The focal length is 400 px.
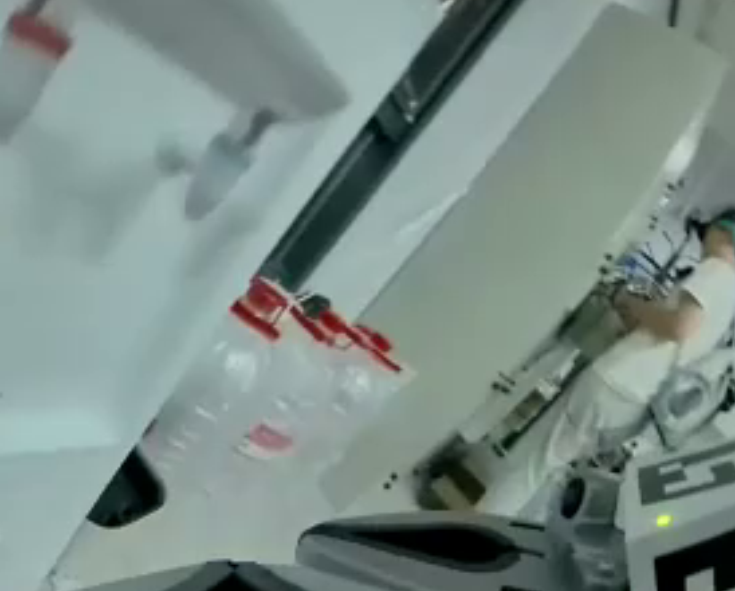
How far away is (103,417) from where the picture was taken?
289mm

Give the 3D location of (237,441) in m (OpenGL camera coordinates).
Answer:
(-0.246, -0.289, -0.735)

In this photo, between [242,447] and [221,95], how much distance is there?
0.78 m

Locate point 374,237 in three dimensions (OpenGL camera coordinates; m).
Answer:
(0.024, 0.188, -1.373)

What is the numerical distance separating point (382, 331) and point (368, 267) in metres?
0.22

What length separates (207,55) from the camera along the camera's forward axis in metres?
0.19

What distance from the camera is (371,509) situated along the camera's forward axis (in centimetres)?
135.9

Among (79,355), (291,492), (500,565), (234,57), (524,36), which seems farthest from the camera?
(524,36)

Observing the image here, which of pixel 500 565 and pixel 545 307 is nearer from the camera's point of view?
pixel 500 565

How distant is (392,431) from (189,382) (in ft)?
2.53

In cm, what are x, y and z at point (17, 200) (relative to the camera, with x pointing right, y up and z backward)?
(-17.3, 5.8, -15.7)

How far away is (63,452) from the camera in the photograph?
0.793 ft

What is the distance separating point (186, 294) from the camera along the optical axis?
0.28m

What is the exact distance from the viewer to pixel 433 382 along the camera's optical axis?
1.22 meters

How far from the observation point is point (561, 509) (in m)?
0.17

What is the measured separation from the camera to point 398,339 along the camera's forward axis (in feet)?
4.19

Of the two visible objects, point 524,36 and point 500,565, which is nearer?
point 500,565

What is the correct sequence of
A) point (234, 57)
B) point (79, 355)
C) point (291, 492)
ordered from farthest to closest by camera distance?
1. point (291, 492)
2. point (79, 355)
3. point (234, 57)

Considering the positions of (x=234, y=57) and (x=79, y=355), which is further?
(x=79, y=355)

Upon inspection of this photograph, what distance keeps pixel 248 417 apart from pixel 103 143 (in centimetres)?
60.8

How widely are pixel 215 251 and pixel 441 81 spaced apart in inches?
52.34

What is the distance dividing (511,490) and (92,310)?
1572mm

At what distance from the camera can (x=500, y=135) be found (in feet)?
4.27
